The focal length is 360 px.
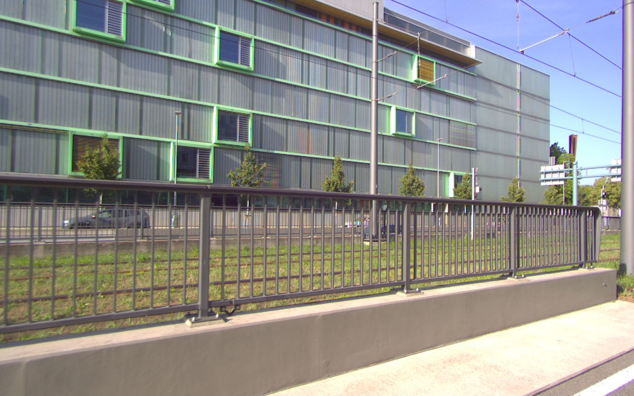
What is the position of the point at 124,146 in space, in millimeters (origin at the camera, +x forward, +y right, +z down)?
(29943, -16114, -4092)

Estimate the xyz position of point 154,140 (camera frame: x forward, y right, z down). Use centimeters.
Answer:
(3129, -1413, -478)

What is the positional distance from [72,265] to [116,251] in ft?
7.91

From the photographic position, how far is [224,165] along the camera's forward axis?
3463 cm

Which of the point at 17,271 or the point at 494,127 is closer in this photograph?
the point at 17,271

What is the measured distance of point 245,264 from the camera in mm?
8118

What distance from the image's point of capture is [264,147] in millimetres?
36622

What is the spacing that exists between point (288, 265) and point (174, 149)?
2218cm

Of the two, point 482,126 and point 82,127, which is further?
point 482,126

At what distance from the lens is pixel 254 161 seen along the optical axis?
36.2 metres

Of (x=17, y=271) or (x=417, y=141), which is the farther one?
(x=417, y=141)

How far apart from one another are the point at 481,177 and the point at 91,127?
51.5 metres

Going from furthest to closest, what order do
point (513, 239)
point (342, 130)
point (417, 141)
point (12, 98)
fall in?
1. point (417, 141)
2. point (342, 130)
3. point (12, 98)
4. point (513, 239)

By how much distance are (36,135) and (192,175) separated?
1163 cm

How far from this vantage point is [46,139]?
27087 mm

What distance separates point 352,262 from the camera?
892cm

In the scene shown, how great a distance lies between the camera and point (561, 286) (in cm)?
535

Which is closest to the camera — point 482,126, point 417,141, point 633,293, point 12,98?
point 633,293

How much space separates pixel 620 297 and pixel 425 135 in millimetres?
45954

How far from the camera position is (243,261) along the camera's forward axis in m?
8.55

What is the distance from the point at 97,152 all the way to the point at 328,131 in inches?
934

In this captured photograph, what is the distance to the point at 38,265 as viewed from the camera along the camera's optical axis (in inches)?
300

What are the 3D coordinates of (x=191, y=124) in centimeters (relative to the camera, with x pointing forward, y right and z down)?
(3301, -1150, -649)
